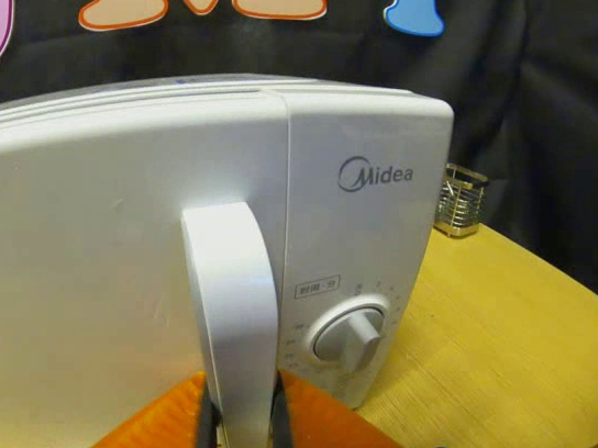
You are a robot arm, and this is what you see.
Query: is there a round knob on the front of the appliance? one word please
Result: yes
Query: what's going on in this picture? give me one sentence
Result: a white appliance with a big vertical handle and a dial sits on a yellow wooden surface in front of a dark backdrop, with orange gripper fingers at the bottom of the view.
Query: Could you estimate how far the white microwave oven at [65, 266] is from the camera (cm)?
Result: About 8.4 cm
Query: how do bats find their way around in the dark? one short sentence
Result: many bats use echolocation, making sounds and listening for the echoes.
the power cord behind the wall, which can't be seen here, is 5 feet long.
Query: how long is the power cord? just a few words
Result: 5 feet
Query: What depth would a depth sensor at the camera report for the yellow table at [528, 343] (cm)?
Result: About 29.5 cm
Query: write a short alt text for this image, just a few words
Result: gripper near a white appliance's handle
